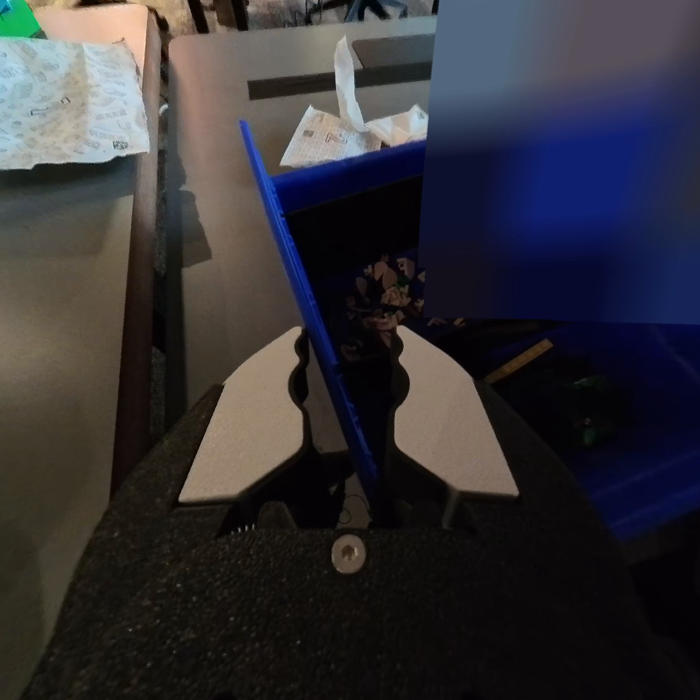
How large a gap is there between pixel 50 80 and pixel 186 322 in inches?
12.93

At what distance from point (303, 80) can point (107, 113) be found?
10.21 inches

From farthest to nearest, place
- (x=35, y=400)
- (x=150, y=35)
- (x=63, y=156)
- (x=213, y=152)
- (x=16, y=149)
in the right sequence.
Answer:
(x=150, y=35), (x=213, y=152), (x=16, y=149), (x=63, y=156), (x=35, y=400)

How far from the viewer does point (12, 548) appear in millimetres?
146

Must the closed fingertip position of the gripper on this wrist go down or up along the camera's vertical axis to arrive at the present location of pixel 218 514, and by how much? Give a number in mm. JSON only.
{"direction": "down", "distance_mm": 42}

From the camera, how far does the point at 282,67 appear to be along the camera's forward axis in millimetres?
420

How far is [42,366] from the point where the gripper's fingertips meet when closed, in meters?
0.20

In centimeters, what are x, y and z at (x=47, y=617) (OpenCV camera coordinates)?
(-13.9, 12.3, 13.5)

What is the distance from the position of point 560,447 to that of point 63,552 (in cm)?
28.8

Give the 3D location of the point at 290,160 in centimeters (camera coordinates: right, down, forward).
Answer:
(-6.2, -19.7, 30.5)

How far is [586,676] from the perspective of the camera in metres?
0.04

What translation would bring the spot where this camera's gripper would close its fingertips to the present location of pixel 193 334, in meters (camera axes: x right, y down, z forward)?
(-0.129, -0.004, 0.098)

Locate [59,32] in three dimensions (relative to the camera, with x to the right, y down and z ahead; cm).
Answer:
(-37.3, -40.7, 37.7)

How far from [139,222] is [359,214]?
0.19 metres

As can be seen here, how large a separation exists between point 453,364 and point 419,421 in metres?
0.03

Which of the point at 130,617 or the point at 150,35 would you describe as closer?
the point at 130,617

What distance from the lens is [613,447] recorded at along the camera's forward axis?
0.19m

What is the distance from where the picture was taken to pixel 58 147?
0.25 m

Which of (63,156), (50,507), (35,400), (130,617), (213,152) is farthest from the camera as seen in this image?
(213,152)

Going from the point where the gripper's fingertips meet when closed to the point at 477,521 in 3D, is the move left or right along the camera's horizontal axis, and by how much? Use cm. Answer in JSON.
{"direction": "right", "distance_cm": 2.5}

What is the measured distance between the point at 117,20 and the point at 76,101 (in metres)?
0.23

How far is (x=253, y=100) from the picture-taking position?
38.5 centimetres

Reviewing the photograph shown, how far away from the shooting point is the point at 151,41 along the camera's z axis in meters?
0.39

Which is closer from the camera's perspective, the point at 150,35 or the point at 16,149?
the point at 16,149

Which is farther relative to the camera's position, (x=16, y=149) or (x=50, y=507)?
(x=16, y=149)

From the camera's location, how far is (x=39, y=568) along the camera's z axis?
14.2cm

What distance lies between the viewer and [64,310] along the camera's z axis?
0.667 ft
